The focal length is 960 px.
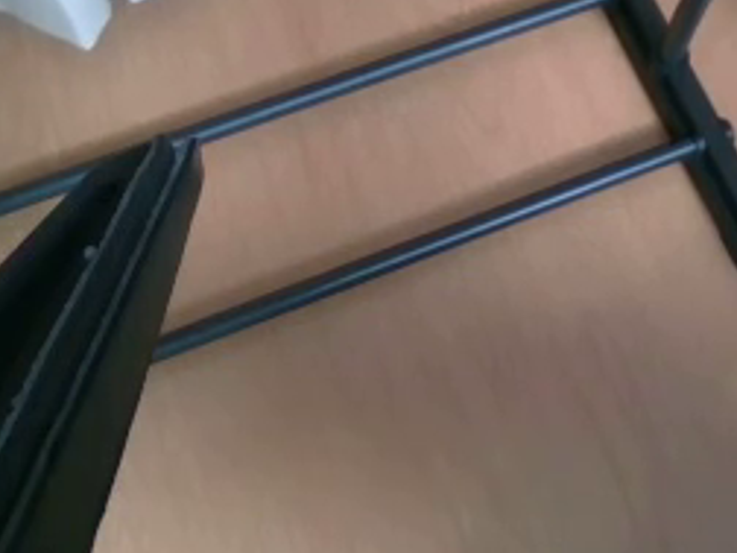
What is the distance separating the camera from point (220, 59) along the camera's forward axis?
842mm

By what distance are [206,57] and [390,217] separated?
22.0cm

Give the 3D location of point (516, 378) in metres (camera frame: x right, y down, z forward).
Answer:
(0.116, 0.079, 0.752)

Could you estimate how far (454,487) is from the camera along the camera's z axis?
2.400ft

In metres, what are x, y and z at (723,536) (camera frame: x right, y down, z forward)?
(0.266, 0.194, 0.707)

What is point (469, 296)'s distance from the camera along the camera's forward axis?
0.772 meters

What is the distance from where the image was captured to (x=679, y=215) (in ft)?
2.560

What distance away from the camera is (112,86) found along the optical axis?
33.04 inches

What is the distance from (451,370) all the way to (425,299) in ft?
0.199

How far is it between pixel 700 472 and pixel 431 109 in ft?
1.210

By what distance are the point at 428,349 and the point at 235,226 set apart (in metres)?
0.188

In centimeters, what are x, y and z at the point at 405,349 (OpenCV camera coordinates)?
(3.0, 5.6, 76.3)

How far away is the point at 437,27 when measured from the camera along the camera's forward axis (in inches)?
33.15

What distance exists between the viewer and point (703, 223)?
0.776 metres

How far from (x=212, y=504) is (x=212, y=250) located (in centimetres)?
19.8

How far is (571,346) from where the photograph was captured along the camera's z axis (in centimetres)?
75.5

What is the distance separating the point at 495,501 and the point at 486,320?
5.49 inches

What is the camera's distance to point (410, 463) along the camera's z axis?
29.08 inches
